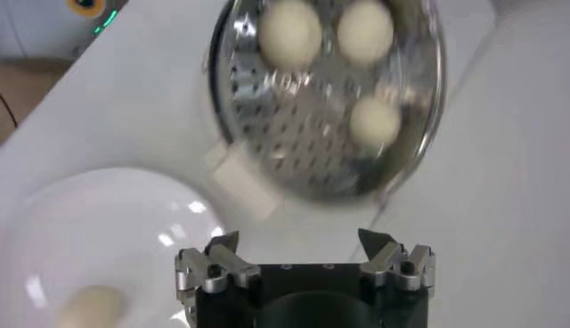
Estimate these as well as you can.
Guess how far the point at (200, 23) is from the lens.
The point at (200, 23) appears at a camera distance of 17.8in.

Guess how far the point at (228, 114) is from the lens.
The point at (228, 114) appears at a camera distance of 13.0in.

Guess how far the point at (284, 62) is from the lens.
The point at (284, 62) appears at a camera distance of 13.4in.

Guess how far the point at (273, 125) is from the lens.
The point at (273, 125) appears at a camera distance of 14.5in.

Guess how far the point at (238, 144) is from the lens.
The point at (238, 144) appears at a camera distance of 11.8in.

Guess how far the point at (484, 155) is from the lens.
The point at (484, 155) appears at a camera distance of 21.8in.

